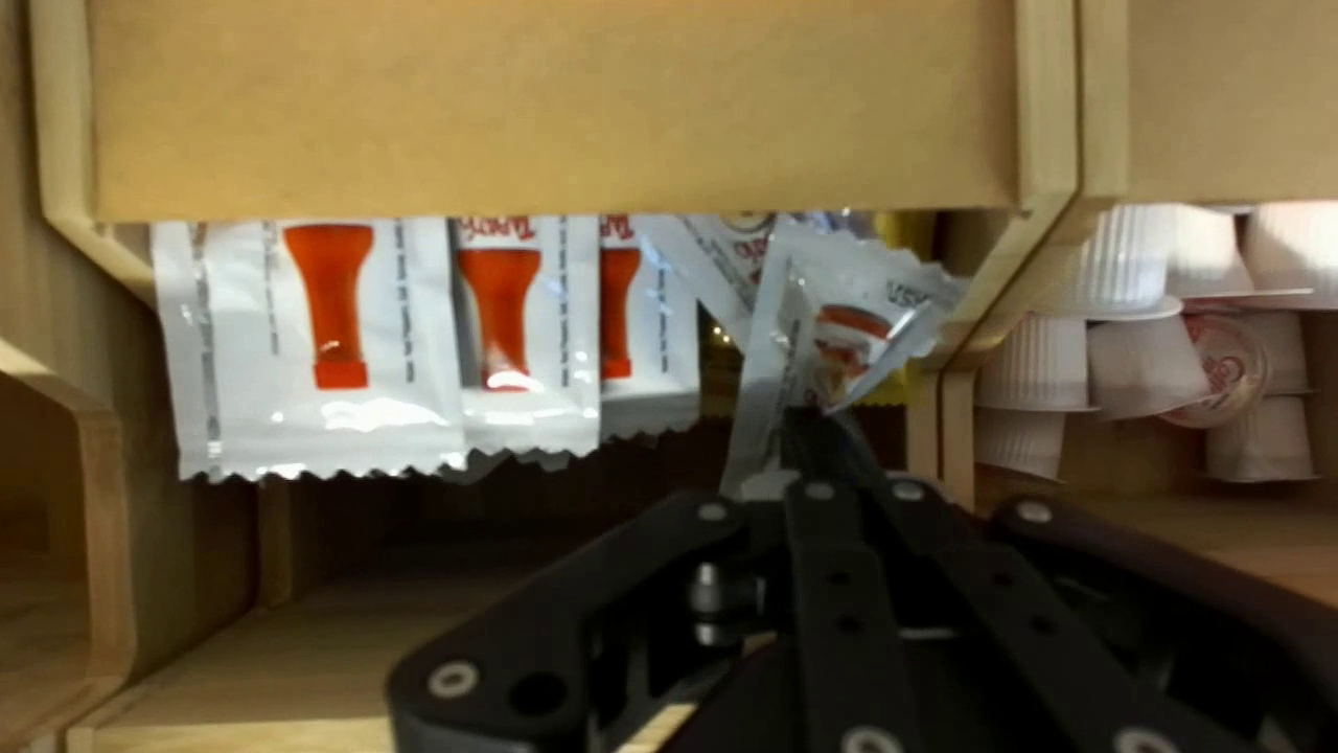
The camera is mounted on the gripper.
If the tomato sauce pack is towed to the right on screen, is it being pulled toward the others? No
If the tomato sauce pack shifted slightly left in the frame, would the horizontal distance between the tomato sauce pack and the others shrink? Yes
